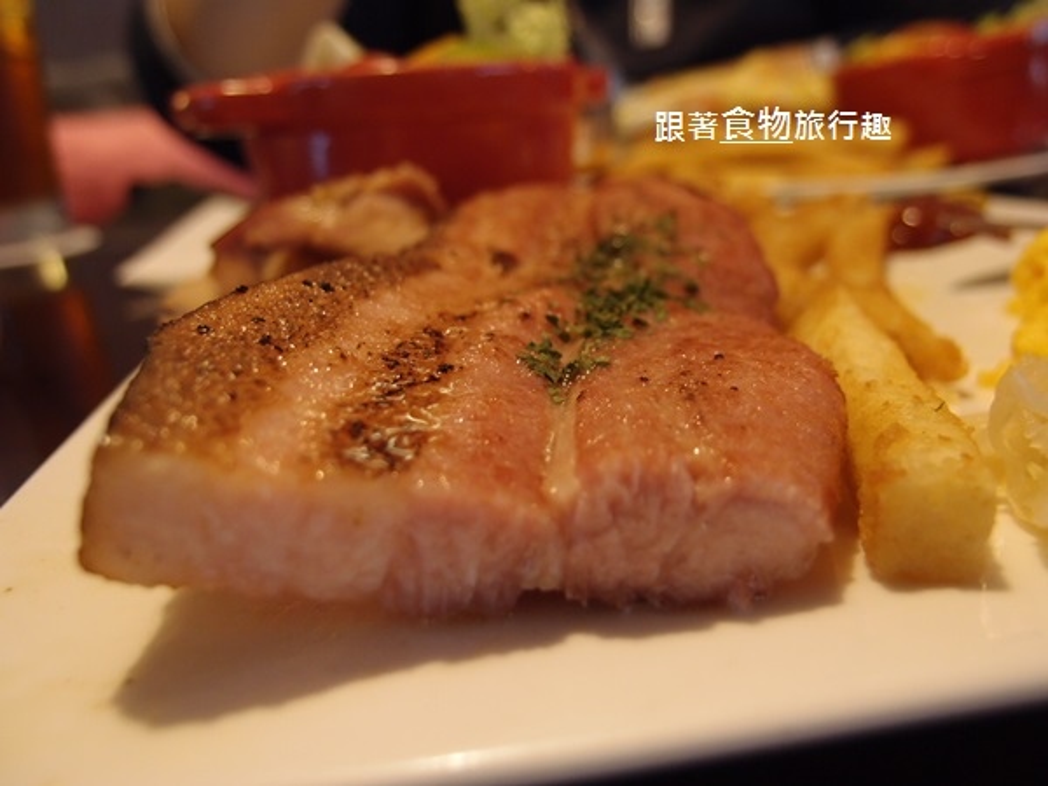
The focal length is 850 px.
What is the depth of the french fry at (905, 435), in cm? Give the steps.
Edge pixels: (841, 287), (938, 582)
True size ≈ 5.7 cm
Size in pixels = √((938 − 841)² + (582 − 287)²) = 311 px
Distance = focal length × true size / size in pixels = 850 × 5.7 / 311 = 15.6 cm
